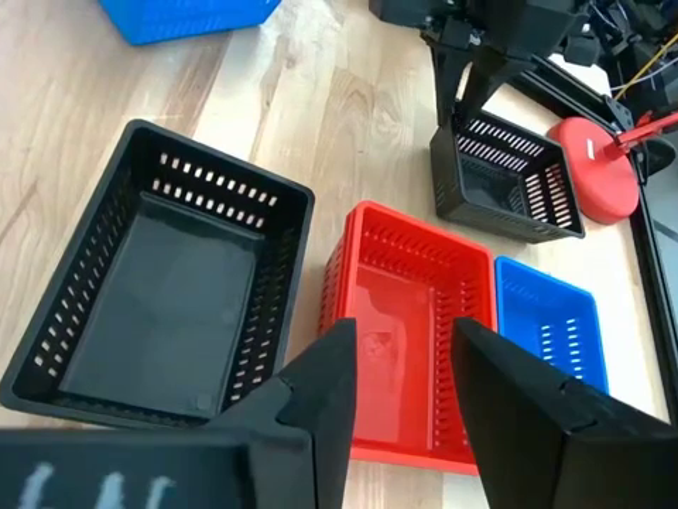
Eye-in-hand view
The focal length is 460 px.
Length of the straight line joining pixel (326, 373) and pixel (452, 67) in centimeters?

33.5

Can you tell if pixel (195, 72) is closer to the camera than pixel (538, 447)? Yes or no?

No.

Depth-wise, which is further back, pixel (326, 373) or pixel (574, 146)?

pixel (574, 146)

Which is at a greater distance from the camera, pixel (452, 67) or pixel (572, 252)?

pixel (572, 252)

What's the range from the camera to pixel (438, 291) in centimeters?

35.6

Give the 3D distance separating pixel (538, 447) and pixel (574, 146). Use centimeters.

56.1

